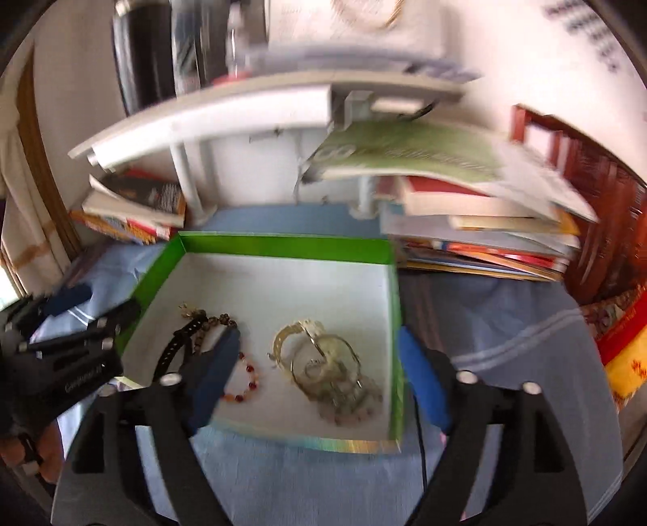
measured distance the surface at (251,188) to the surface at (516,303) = 52 cm
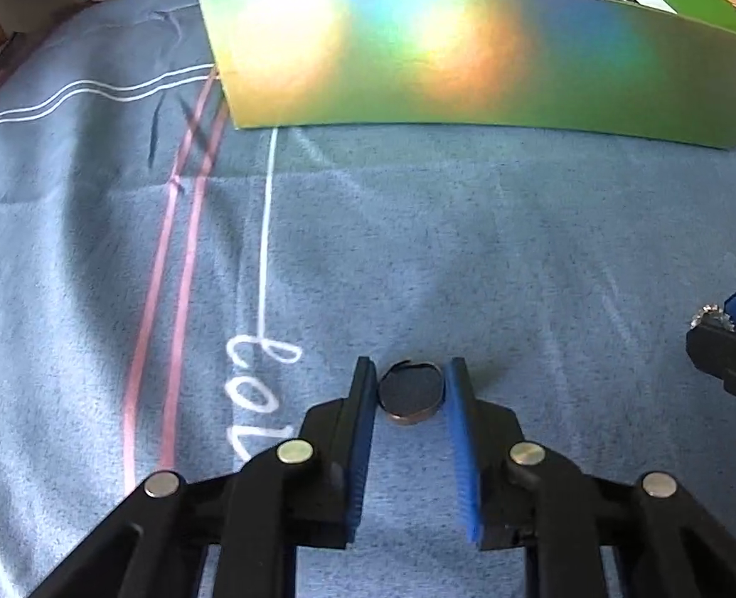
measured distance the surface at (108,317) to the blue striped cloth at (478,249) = 14 cm
